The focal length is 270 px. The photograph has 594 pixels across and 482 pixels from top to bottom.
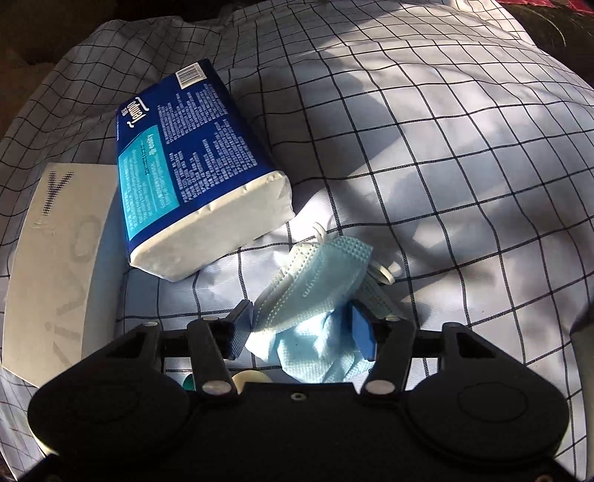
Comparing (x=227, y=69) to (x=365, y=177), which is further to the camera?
(x=227, y=69)

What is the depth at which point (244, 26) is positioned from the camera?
1.294ft

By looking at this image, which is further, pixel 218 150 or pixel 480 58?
pixel 480 58

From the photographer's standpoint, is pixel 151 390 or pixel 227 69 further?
pixel 227 69

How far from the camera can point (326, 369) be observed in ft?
0.389

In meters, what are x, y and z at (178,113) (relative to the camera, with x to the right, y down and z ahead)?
(-0.081, -0.086, 0.159)

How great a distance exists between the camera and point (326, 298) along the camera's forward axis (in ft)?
0.387

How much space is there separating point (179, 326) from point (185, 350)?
0.102 m

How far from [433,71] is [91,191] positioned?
315mm

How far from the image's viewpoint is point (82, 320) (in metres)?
0.134

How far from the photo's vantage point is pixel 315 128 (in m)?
0.209

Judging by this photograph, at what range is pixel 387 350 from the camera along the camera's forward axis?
0.072 m

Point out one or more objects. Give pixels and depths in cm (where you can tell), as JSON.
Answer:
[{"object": "crumpled light-blue face mask", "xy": [316, 293], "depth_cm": 12.0}, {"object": "box", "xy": [59, 267]}]

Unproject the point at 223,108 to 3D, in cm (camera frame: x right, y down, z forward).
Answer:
(-4.7, -8.3, 15.6)

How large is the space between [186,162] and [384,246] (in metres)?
0.125

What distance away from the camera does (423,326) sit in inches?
5.98

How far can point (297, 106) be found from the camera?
0.728 feet

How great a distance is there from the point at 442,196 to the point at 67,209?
0.273m
